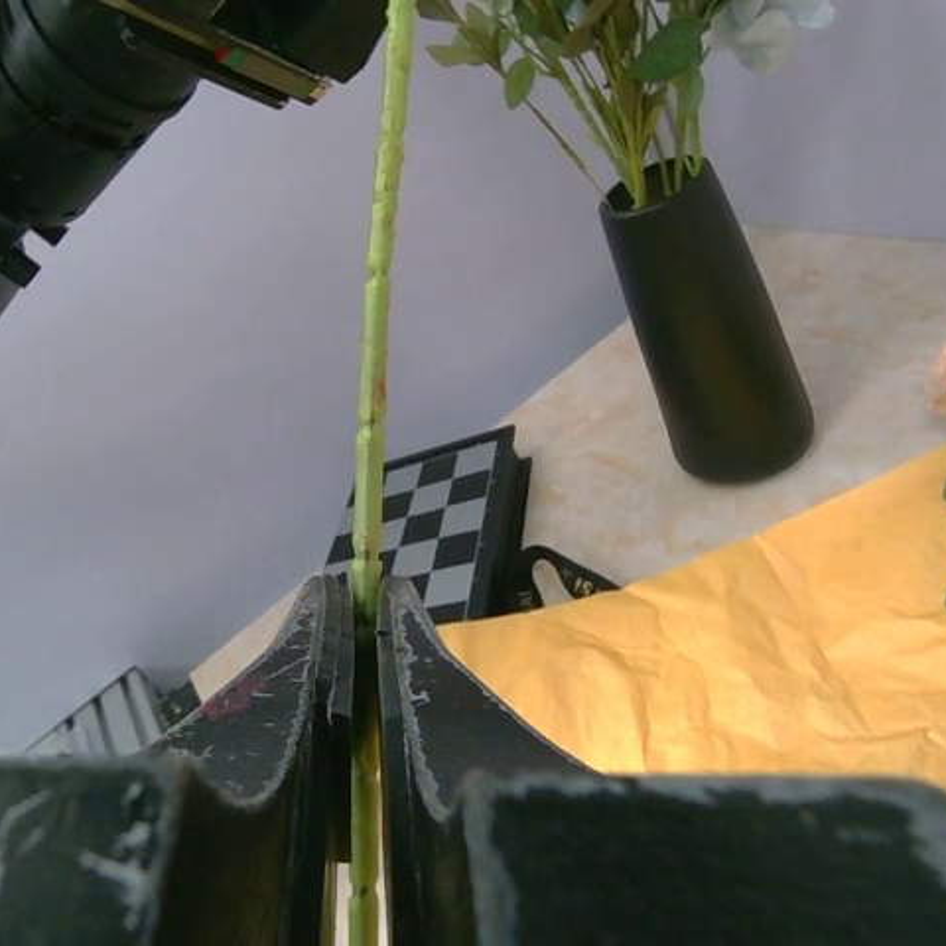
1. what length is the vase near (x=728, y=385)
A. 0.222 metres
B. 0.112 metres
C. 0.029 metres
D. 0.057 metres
A. 0.222 metres
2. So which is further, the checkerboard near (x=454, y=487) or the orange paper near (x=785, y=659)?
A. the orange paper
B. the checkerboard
B. the checkerboard
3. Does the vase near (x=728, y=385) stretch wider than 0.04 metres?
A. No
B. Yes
B. Yes
